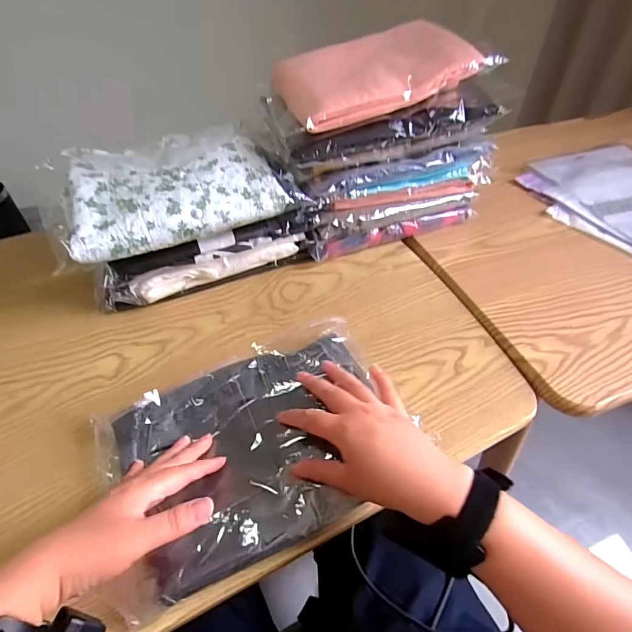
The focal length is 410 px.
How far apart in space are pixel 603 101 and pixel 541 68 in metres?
0.292

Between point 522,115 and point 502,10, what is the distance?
0.392m

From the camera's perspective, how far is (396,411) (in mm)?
361

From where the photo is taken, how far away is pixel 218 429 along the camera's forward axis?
392mm

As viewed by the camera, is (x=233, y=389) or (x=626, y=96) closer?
(x=233, y=389)

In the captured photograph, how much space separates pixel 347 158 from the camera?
1.664ft

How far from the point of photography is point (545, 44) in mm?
1507

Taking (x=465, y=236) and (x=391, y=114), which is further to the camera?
(x=465, y=236)

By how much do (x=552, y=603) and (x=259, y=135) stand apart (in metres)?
0.592

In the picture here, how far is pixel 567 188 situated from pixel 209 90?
1.191m

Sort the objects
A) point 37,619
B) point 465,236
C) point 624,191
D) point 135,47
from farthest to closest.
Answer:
point 135,47, point 624,191, point 465,236, point 37,619

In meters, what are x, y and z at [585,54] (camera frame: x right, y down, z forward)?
(0.912, -0.883, 1.390)

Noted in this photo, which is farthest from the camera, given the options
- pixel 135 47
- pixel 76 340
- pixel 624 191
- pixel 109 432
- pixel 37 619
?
pixel 135 47

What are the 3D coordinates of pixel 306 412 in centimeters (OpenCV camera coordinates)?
(-0.8, 8.4, 35.7)

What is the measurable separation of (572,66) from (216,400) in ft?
5.663

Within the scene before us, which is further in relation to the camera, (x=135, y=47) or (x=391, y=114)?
(x=135, y=47)

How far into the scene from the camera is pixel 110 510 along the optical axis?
283 mm

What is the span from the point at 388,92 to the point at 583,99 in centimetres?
138.3

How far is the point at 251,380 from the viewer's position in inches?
16.34

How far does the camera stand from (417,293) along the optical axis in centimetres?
55.6

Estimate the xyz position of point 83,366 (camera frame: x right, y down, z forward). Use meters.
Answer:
(-0.264, 0.057, 0.467)

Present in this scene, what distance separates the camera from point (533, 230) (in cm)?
62.9

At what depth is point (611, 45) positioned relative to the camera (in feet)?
4.304
